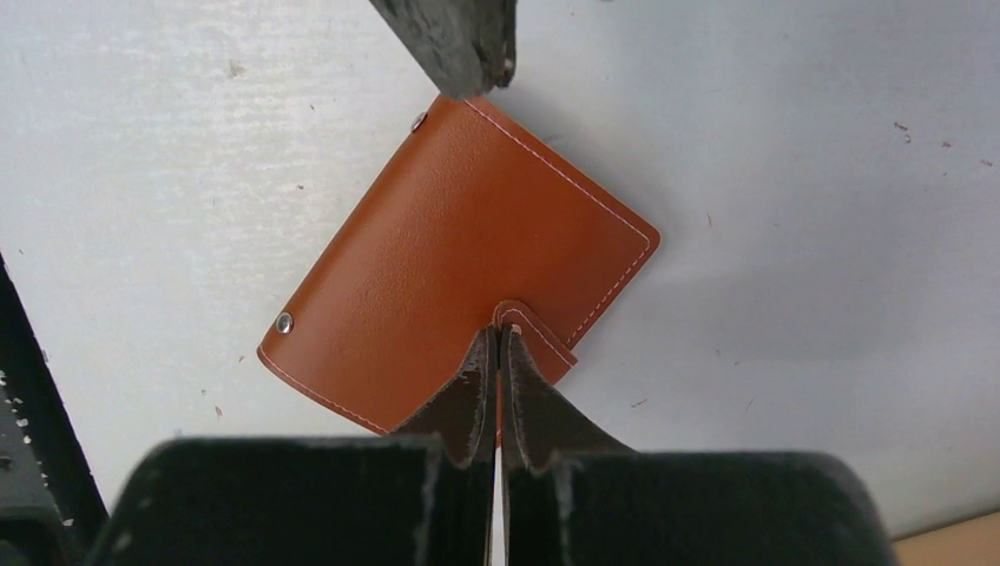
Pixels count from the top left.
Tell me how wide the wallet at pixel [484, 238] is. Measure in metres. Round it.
0.08 metres
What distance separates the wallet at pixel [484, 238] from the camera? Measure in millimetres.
146 millimetres
